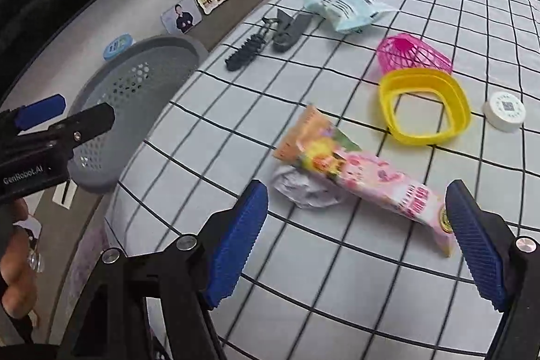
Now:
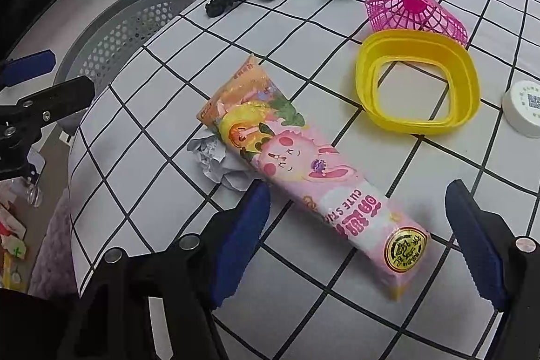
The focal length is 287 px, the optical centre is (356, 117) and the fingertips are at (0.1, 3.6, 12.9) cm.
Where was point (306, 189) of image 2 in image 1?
[380, 190]
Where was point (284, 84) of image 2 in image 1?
[333, 122]
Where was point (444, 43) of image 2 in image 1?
[436, 74]
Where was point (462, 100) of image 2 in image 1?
[457, 115]
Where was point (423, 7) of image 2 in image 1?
[411, 46]
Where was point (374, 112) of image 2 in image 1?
[398, 133]
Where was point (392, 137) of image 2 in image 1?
[414, 149]
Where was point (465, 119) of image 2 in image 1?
[463, 128]
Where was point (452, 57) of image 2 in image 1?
[443, 84]
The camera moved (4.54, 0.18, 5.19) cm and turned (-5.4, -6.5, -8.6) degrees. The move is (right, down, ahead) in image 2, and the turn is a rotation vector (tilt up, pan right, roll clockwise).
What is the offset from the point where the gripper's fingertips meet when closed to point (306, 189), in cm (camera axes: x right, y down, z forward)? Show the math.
Same point in image 1: (380, 190)
Lens distortion: small
Without the rotation = (380, 190) rotated by (5.4, 6.5, 8.6) degrees = (403, 168)
Parallax in x = 403 - 306 = 97 px
Pixels from centre = 403 - 356 = 47 px
Depth = (focal length · move right - pixels from centre · move ahead) / parallax = (287 · 4.54 - 47 · 5.19) / 97 = (1302.98 - 243.93) / 97 = 1059.05 / 97 = 10.9 cm
Right of the camera = (x - centre x) · depth / focal length = (306 - 356) · 10.9 / 287 = -1.9 cm
Down from the camera = (y - centre y) · depth / focal length = (189 - 117) · 10.9 / 287 = 2.7 cm
Offset = (right, down, depth) - fingertips = (-1.9, 2.7, 10.9) - (0.1, 3.6, 12.9) = (-2.0, -0.9, -2.0) cm
Between the fingers? maybe
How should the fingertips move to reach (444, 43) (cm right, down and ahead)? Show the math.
Same point in image 1: (436, 74)
Lens distortion: small
Without the rotation = (436, 74) rotated by (5.4, 6.5, 8.6) degrees = (482, 59)
Parallax in x = 482 - 444 = 38 px
Pixels from centre = 482 - 356 = 126 px
Depth = (focal length · move right - pixels from centre · move ahead) / parallax = (287 · 4.54 - 126 · 5.19) / 38 = (1302.98 - 653.94) / 38 = 649.04 / 38 = 17.1 cm
Right of the camera ≈ 5.5 cm
Down from the camera ≈ -4.6 cm
Offset = (right, down, depth) - fingertips = (5.5, -4.6, 17.1) - (0.1, 3.6, 12.9) = (5.4, -8.2, 4.2) cm
Between the fingers? no
